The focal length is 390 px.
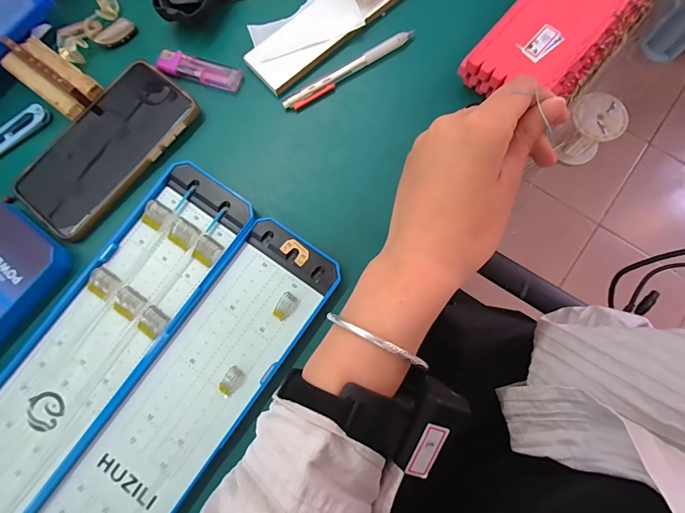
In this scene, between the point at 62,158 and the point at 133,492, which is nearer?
the point at 133,492

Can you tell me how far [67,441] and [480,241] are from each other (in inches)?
13.39

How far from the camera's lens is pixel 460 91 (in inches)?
13.82

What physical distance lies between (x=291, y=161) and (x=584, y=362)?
11.13 inches

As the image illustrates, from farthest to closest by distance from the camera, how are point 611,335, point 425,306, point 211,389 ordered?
1. point 211,389
2. point 611,335
3. point 425,306

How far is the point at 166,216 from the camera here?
1.095 ft

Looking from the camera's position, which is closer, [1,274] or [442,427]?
[442,427]

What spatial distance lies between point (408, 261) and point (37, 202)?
67.3 centimetres

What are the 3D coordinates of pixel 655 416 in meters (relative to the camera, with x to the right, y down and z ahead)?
(0.189, 0.096, 0.231)

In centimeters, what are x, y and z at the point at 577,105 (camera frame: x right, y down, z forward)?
(63.3, -40.6, 103.2)

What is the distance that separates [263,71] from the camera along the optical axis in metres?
0.36

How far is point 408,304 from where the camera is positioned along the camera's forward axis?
211 millimetres

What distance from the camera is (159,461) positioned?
0.970 ft

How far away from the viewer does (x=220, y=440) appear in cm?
29.2

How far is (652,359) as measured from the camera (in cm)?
24.4

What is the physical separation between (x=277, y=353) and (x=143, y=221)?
0.538ft

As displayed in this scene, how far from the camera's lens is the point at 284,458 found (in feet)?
0.66

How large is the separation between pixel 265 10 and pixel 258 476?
407 mm

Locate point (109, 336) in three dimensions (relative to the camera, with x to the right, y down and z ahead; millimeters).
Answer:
(-189, 65, 320)

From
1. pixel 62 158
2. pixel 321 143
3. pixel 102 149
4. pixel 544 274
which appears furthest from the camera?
pixel 544 274

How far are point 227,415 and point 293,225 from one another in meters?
0.16

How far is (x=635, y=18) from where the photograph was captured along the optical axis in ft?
1.12

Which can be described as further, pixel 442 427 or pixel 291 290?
pixel 291 290
